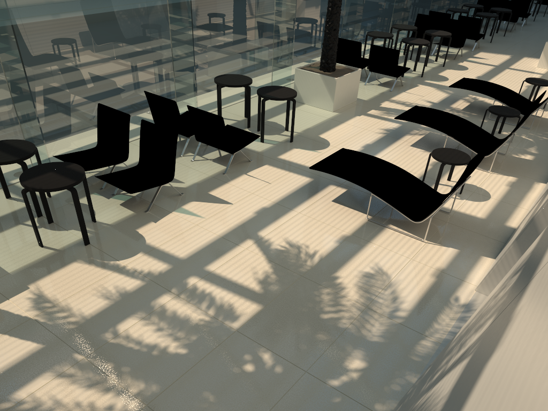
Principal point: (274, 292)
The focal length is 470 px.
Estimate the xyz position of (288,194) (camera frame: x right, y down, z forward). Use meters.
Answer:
(0.21, -1.41, 6.72)

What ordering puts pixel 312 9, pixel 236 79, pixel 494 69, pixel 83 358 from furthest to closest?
pixel 494 69
pixel 312 9
pixel 236 79
pixel 83 358

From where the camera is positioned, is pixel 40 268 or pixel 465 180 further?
pixel 465 180

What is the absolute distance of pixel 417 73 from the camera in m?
12.0

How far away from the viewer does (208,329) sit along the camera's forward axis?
4.54m

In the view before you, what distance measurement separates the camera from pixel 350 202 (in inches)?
261

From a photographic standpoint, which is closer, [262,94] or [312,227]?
[312,227]

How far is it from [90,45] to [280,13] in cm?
438

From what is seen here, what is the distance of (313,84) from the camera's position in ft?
30.9

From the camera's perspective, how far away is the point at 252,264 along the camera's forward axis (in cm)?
538

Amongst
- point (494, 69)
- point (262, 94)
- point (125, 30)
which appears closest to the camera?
point (125, 30)

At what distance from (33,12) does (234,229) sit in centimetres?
371

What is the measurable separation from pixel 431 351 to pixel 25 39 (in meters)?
6.18

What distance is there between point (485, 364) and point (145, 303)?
3918 millimetres

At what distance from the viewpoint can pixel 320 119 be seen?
9132mm

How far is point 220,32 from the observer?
8475mm

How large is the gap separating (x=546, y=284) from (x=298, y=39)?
10617mm

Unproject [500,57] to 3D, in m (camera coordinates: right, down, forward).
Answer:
(6.70, -6.96, 13.83)

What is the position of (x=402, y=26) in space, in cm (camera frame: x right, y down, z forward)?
(351, -729, 1279)

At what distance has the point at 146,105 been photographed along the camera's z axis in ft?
25.7

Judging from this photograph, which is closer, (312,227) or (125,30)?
(312,227)

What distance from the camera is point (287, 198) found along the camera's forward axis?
261 inches

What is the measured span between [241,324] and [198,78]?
583 cm
